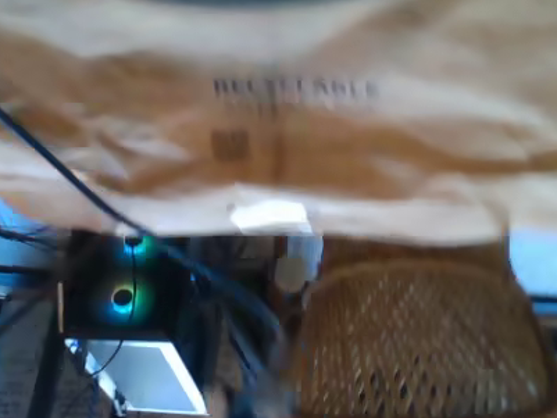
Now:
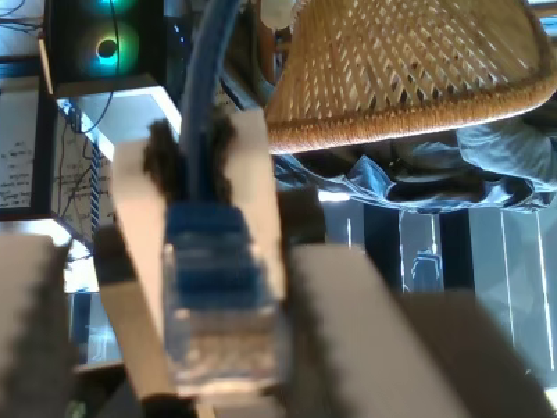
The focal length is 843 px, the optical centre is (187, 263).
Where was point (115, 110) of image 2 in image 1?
[123, 358]
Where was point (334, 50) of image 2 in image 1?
[345, 343]
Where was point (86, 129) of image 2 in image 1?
[91, 371]
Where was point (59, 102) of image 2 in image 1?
[67, 341]
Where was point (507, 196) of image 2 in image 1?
out of view
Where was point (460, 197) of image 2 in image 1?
out of view
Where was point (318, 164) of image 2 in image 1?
out of view
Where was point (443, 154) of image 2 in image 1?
out of view
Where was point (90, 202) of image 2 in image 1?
out of view
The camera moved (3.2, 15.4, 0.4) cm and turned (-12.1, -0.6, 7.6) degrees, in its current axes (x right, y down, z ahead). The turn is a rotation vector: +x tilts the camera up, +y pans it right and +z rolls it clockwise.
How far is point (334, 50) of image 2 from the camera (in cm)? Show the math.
In image 1: (345, 343)
Lens distortion: small
With the camera's turn undone = (345, 343) rotated by (12.1, 0.6, -7.6) degrees = (352, 142)
Shift in y = 142 - 50 = 92 px
Pixels from centre = 142 - 263 = -121 px
Depth = (focal length * move down - pixels from centre * move ahead) / shift = (843 * 15.4 - (-121) * 0.4) / 92 = (12982.2 - (-48.4)) / 92 = 13030.6 / 92 = 141.6 cm
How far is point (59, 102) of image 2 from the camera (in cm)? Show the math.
In image 1: (67, 341)
Lens distortion: small
With the camera's turn undone = (67, 341) rotated by (12.1, 0.6, -7.6) degrees = (75, 177)
Shift in y = 177 - 102 = 75 px
Pixels from centre = 177 - 263 = -86 px
Depth = (focal length * move down - pixels from centre * move ahead) / shift = (843 * 15.4 - (-86) * 0.4) / 75 = (12982.2 - (-34.4)) / 75 = 13016.6 / 75 = 173.6 cm
